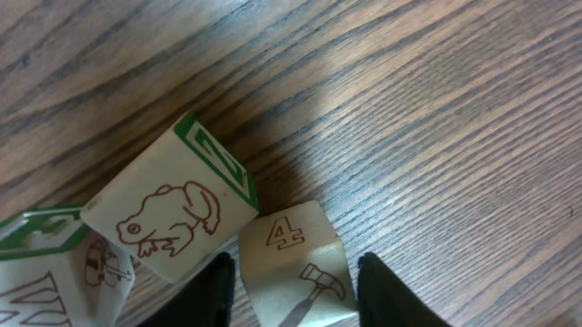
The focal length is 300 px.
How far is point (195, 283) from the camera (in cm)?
7.1
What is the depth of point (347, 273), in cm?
8.6
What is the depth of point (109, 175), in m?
0.095
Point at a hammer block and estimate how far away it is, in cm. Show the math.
Location: (296, 259)
Opposite edges: (245, 288), (345, 254)
Span in pixels = √((345 − 245)² + (288 − 254)²) = 106 px
True span ≈ 3.0 cm
Distance = focal length × true span ÷ span in pixels = 300 × 3.0 ÷ 106 = 8.5 cm
